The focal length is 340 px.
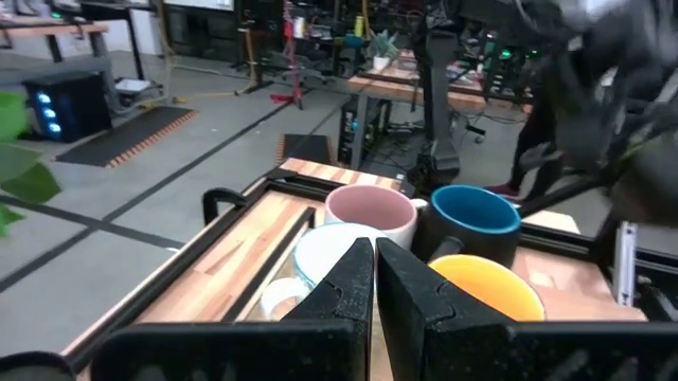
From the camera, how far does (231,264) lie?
25.50 inches

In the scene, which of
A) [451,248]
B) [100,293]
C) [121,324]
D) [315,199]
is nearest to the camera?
[451,248]

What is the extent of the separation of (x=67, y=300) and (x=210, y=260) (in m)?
1.64

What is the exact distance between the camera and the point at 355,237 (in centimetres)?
28.9

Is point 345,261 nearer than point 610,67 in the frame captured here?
Yes

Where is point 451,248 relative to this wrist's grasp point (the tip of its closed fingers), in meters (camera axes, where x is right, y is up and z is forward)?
(0.092, -0.033, 0.210)

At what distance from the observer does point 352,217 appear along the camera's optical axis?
37.3 cm

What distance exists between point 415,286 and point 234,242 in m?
0.68

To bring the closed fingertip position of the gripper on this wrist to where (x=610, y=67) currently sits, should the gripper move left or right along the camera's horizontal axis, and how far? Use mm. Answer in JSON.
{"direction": "right", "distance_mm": 286}

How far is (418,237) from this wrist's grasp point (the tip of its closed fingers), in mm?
276

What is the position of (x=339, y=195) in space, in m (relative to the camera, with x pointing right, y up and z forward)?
(-0.003, -0.003, 0.364)

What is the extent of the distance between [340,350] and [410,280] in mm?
43

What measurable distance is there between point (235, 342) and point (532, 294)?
27.8 centimetres

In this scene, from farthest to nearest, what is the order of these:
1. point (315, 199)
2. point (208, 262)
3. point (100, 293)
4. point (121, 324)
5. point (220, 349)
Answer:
point (100, 293)
point (315, 199)
point (208, 262)
point (121, 324)
point (220, 349)

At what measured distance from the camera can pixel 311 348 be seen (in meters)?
0.04

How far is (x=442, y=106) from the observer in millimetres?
689

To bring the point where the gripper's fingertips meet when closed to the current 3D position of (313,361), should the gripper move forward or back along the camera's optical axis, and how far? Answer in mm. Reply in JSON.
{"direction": "back", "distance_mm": 74}

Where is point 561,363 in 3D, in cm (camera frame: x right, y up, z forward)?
(2.3, -1.8, 3.6)

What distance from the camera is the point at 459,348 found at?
4.8 centimetres

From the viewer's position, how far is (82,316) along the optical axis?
1.66m

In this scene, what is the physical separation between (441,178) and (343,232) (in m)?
0.45

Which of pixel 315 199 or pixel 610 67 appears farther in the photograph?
pixel 315 199

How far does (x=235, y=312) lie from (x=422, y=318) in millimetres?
546

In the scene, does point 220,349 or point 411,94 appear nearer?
point 220,349

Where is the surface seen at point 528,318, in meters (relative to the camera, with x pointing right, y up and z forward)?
(0.138, -0.093, 0.251)

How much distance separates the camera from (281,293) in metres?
0.25

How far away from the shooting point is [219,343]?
0.04 m
